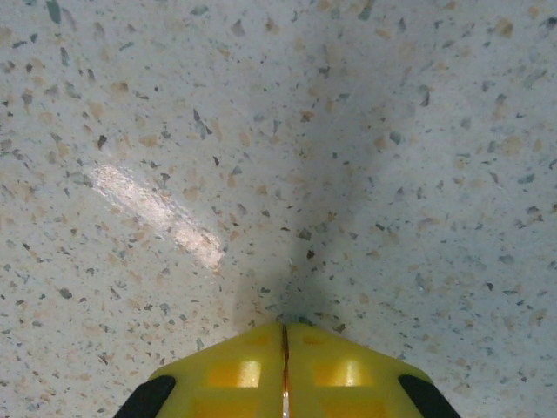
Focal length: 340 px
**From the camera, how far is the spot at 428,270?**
approx. 8.7 centimetres

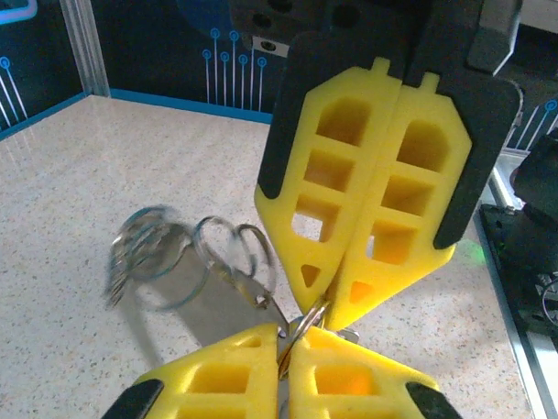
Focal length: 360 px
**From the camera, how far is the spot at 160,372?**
approx. 6.7 centimetres

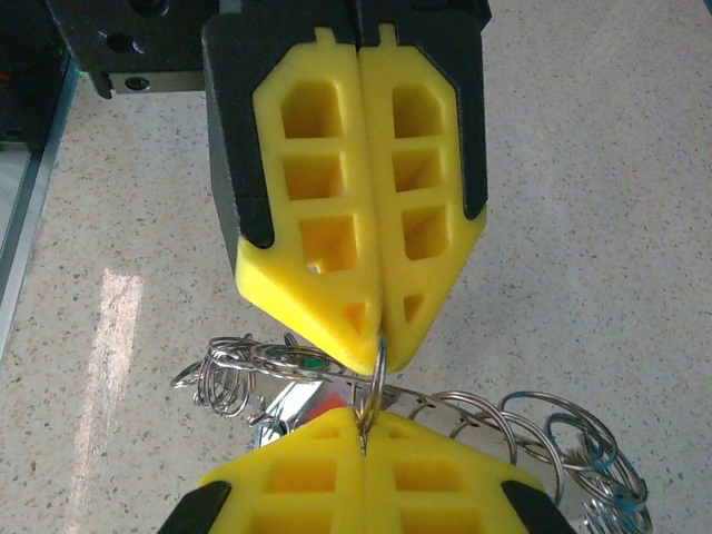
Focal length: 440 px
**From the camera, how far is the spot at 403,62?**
approx. 8.2 centimetres

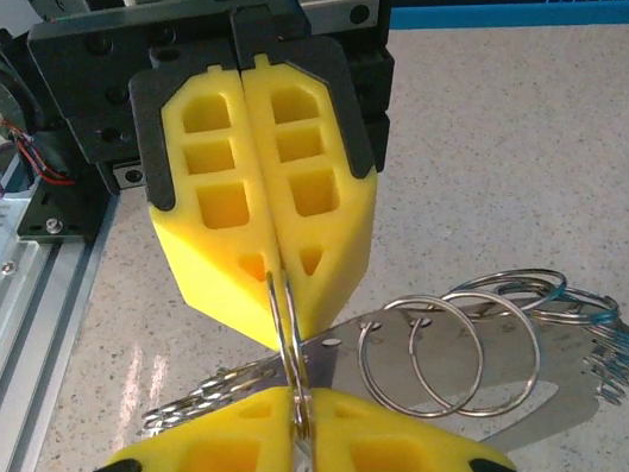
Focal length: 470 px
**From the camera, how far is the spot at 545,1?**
approx. 66.9 centimetres

